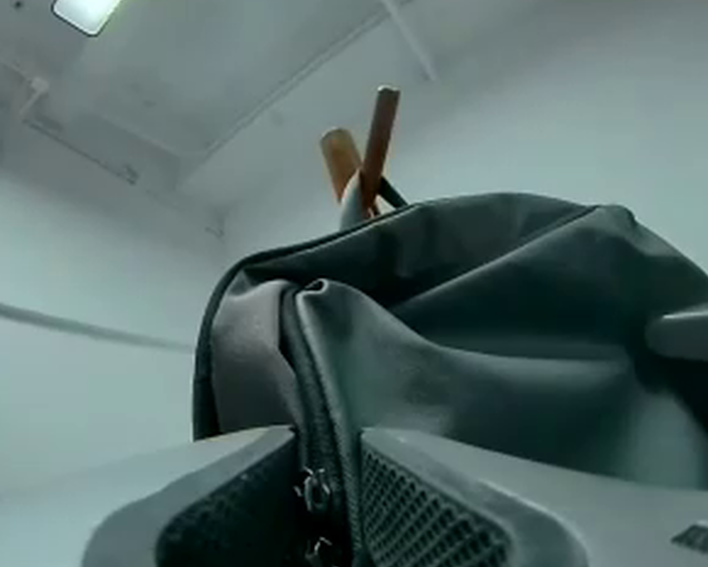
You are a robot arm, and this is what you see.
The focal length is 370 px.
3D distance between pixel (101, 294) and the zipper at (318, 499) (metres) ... 1.89
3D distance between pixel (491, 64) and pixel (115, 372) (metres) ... 2.38
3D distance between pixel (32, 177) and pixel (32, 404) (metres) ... 1.09
